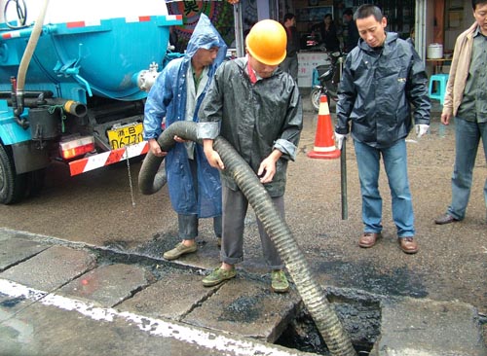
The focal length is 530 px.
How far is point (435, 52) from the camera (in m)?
9.109
